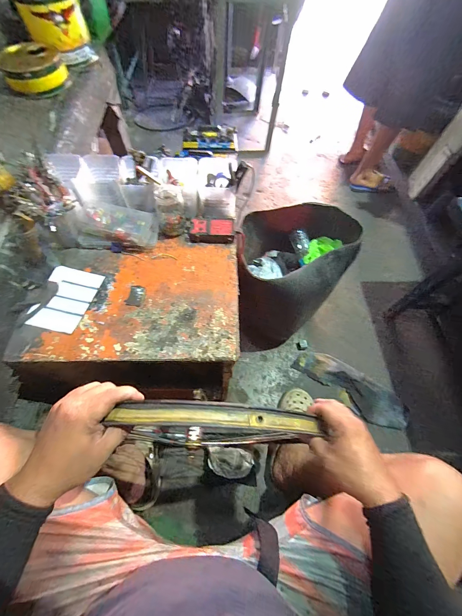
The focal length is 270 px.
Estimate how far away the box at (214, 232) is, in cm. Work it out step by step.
Endpoints: (189, 230), (235, 231)
Real size ≈ 11.0 cm
Size in the image = √((235 - 189)² + (231 - 230)²) = 46 px
Depth = focal length · real size / size in the image = 270 · 11.0 / 46 = 64.6 cm
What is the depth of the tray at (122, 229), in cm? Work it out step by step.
Endpoints: (76, 217), (158, 234)
Real size ≈ 19.2 cm
Size in the image = √((158 - 76)² + (234 - 217)²) = 84 px
Depth = focal length · real size / size in the image = 270 · 19.2 / 84 = 61.7 cm
